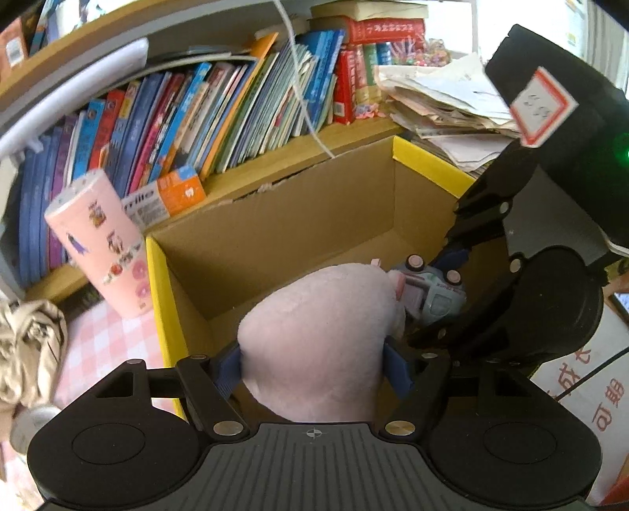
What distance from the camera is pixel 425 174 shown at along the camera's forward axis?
24.2cm

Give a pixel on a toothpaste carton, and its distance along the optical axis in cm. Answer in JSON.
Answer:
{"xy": [165, 201], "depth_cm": 35.2}

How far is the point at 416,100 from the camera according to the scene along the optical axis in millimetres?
372

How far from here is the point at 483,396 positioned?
0.218ft

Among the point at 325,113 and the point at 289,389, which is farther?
the point at 325,113

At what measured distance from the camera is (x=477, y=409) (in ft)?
0.203

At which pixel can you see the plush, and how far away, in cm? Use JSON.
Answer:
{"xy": [322, 338], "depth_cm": 11.9}

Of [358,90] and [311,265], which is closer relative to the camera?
[311,265]

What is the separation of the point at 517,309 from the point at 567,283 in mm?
28

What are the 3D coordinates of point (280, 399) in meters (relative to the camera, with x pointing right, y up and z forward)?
(-0.015, -0.056, 0.118)

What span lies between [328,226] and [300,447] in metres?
0.246

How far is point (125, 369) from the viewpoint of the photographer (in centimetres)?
7.9

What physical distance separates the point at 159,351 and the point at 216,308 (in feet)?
0.267

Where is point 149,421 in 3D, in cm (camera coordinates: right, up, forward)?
(-4.1, -3.7, 5.7)

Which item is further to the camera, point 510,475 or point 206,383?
point 206,383

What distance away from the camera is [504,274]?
12.5 centimetres

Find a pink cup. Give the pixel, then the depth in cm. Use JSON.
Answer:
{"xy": [98, 240], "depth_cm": 23.4}

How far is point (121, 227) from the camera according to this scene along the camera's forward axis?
25.6 centimetres

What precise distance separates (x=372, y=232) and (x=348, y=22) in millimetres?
401

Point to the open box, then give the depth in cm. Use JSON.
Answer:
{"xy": [299, 220], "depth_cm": 26.5}

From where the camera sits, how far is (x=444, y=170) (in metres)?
0.219
